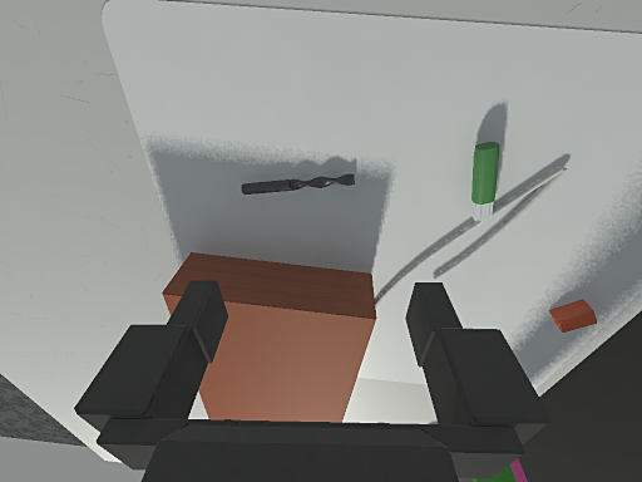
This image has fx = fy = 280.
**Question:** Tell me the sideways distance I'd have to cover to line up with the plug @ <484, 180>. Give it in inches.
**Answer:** Approximately 4.3 inches to the right.

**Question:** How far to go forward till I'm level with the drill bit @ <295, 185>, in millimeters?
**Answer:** Approximately 109 millimeters.

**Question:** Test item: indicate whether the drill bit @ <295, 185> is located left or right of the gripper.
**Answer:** Confirmed: left.

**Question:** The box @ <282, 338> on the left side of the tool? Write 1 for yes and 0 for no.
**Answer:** 1

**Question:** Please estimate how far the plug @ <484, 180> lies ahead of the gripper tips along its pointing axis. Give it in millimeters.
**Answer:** Approx. 95 millimeters.

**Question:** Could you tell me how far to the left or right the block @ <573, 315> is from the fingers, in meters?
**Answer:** About 0.232 meters to the right, I think.

